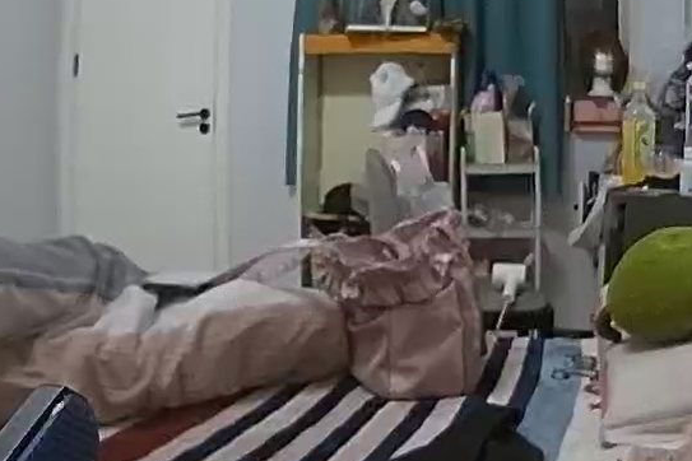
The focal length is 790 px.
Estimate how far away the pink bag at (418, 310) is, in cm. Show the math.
Physical span ≈ 20.9 cm
Opposite edges: (348, 329), (475, 296)
Span in the image = √((475 - 348)² + (329 - 296)²) = 131 px
Distance from the camera = focal length · physical span / span in the image = 790 · 20.9 / 131 = 126.0 cm
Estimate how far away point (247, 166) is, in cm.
345.1
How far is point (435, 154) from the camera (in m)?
3.044
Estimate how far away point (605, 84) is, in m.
3.182
